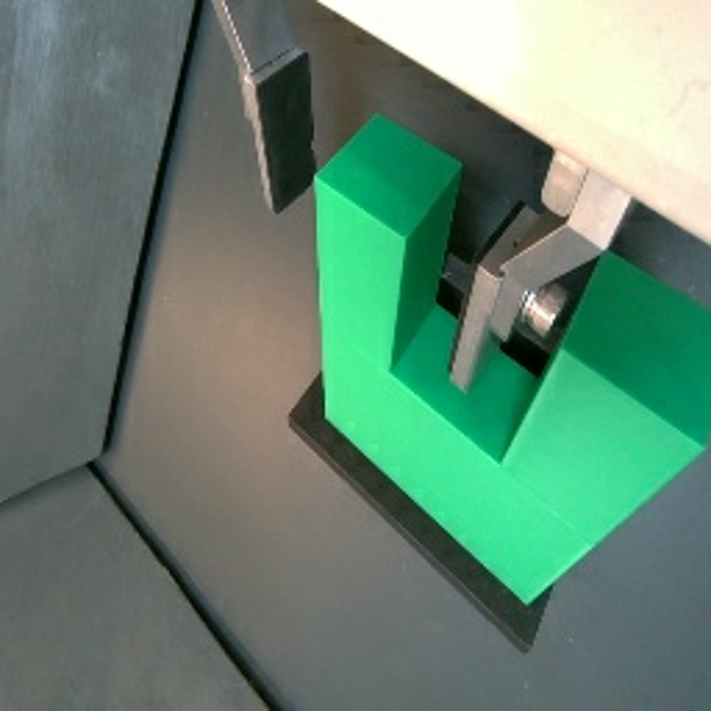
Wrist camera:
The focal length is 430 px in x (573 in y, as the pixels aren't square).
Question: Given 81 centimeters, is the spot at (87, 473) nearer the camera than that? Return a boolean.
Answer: True

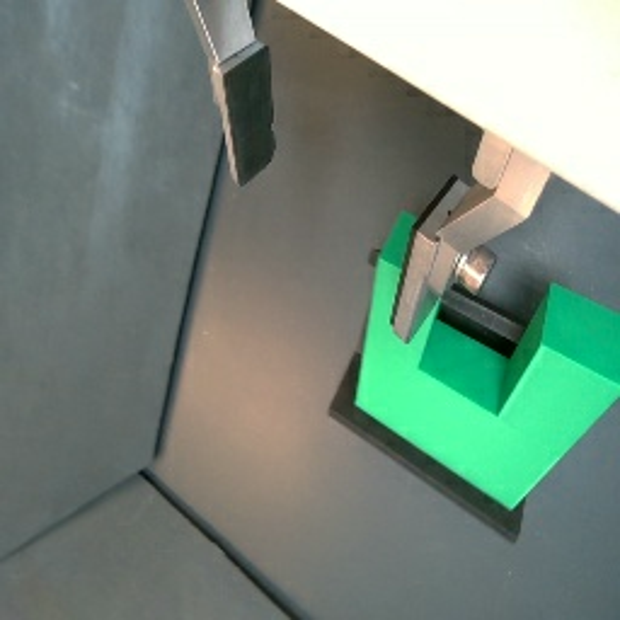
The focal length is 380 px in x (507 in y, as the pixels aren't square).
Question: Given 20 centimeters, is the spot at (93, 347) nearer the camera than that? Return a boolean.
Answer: False

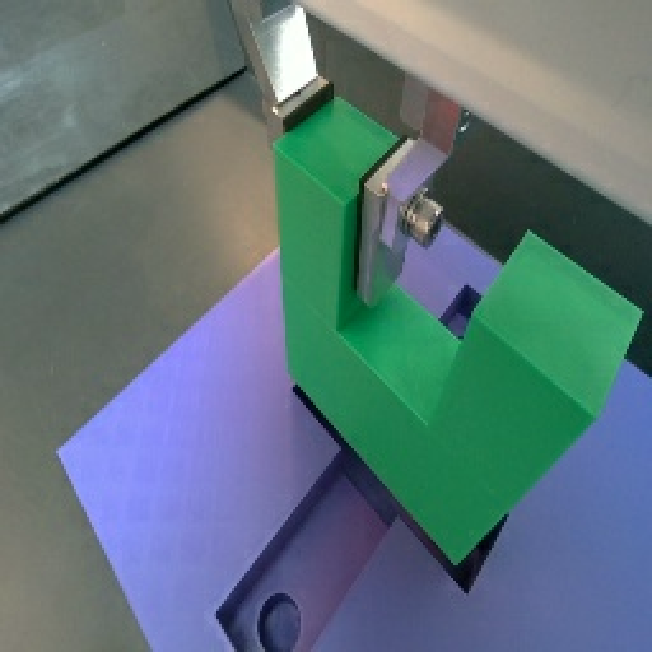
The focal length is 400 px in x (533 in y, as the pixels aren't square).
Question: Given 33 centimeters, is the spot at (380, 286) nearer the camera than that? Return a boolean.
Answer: True

